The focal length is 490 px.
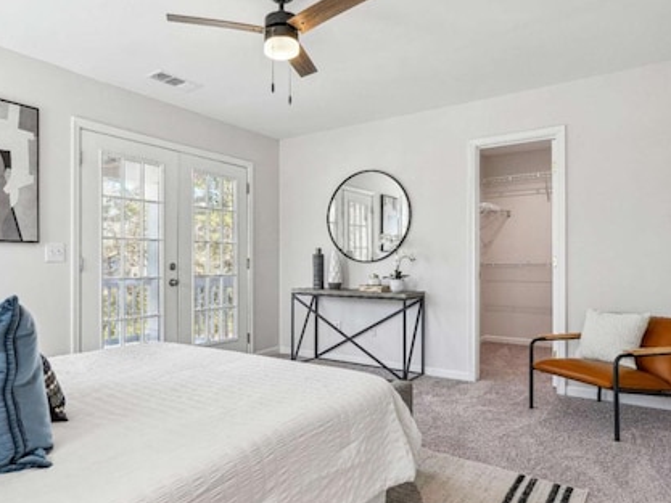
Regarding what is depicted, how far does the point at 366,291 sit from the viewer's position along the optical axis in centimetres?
465

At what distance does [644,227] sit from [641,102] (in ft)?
3.01

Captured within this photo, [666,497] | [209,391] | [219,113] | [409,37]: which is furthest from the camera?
[219,113]

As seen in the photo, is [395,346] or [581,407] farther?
[395,346]

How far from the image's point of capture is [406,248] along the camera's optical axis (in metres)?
4.82

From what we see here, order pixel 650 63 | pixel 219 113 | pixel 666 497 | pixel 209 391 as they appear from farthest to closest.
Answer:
pixel 219 113, pixel 650 63, pixel 666 497, pixel 209 391

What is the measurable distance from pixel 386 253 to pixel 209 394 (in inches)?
134

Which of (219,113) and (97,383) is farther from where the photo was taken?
(219,113)

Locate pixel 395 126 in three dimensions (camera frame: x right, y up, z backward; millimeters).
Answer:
(556, 1209, -4890)

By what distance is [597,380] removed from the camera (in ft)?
10.4

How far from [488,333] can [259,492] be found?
6.15 metres

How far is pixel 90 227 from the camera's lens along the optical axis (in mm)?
3597

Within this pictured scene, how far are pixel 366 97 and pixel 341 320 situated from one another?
224 cm

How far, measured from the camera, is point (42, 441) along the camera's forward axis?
1.12 metres

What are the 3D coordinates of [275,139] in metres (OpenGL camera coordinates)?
(-0.69, 1.26, -5.55)

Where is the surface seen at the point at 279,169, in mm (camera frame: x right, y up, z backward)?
(-662, 930, -5598)

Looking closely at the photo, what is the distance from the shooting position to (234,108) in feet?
14.6

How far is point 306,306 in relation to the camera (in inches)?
207

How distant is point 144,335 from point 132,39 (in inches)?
90.3

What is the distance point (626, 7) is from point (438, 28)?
1.01 m

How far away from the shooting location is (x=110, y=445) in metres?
1.22

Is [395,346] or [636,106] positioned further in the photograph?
[395,346]

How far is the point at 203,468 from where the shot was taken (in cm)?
112
